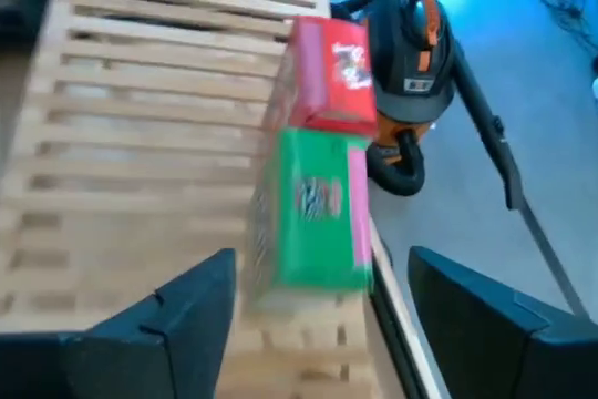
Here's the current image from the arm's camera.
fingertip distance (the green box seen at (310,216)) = 5.9cm
